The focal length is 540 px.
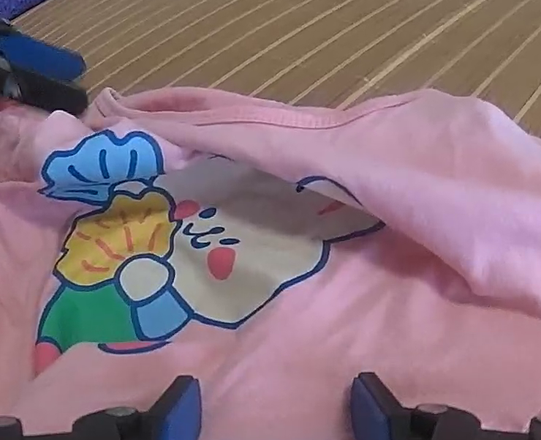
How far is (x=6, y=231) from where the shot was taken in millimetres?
189

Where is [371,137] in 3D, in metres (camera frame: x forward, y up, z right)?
(0.181, 0.028, 0.034)

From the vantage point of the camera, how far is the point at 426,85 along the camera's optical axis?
0.893 feet

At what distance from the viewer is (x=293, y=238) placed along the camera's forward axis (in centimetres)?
17.2

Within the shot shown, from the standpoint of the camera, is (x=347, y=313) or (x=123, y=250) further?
(x=123, y=250)

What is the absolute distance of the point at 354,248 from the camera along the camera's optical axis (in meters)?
0.166

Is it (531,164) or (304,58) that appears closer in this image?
(531,164)

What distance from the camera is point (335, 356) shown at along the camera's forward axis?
0.464 ft

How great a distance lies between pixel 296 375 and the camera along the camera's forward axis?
13.9 cm

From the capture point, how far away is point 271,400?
0.134 metres

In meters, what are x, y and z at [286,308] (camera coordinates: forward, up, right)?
(0.154, -0.025, 0.005)

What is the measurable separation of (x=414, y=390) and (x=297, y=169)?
0.076 m

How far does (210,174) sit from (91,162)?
0.043 m

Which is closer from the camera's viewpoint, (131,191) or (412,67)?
(131,191)

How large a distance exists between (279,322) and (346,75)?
18.1 cm

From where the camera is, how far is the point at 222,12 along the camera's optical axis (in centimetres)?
40.3

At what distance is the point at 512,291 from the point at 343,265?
0.169ft

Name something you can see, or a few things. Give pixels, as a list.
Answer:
- pink T-shirt (426, 250)
